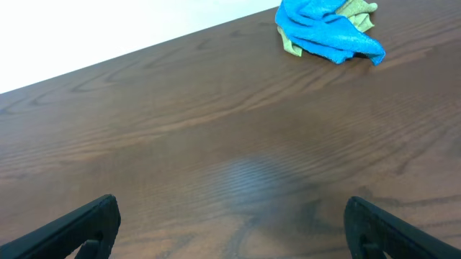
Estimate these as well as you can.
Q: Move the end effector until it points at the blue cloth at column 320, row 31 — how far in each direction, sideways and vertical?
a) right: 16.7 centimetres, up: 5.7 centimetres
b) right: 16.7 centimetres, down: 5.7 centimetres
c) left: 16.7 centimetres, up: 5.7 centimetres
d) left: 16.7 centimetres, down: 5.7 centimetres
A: a)
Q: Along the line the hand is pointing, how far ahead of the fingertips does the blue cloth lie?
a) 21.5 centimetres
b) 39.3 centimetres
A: b)
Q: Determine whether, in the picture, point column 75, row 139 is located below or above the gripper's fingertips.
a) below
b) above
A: b)
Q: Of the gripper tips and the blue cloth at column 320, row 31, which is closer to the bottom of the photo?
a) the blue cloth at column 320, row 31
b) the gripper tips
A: b)
